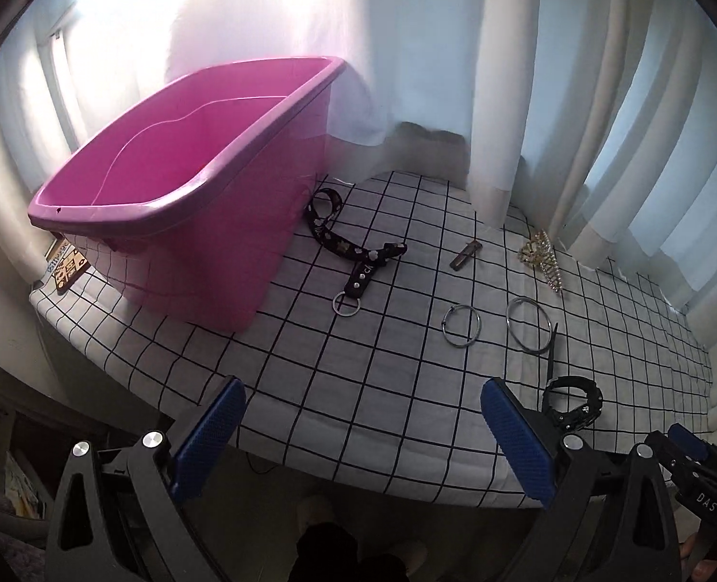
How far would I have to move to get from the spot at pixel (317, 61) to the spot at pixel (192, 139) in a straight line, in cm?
roughly 22.1 cm
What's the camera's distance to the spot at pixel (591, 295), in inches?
roughly 13.4 in
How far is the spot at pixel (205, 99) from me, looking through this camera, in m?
roughly 0.346 m
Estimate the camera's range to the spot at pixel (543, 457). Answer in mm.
roughly 59 mm
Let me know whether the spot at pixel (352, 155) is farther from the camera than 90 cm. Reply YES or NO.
NO
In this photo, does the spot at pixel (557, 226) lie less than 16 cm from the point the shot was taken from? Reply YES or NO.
NO
